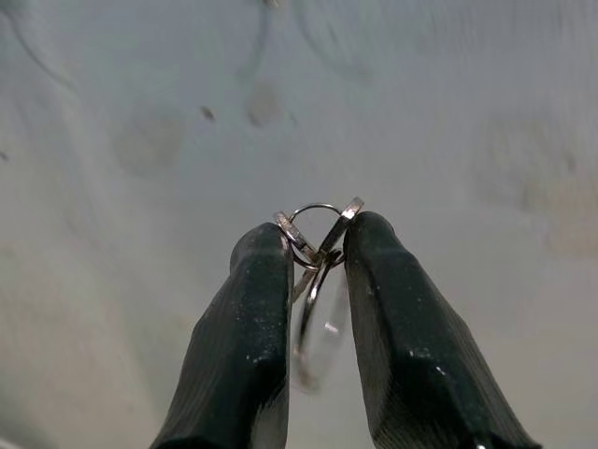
Pick the nearer of the surface at (264, 93) and the surface at (550, 148). Answer in a sentence.
The surface at (550, 148) is closest.
How far is the surface at (286, 22) from where the picture was taken, in mm? Answer in a sentence.
It's 211 millimetres away.
Check: the surface at (478, 29) nearer than 100 millimetres to camera?
no
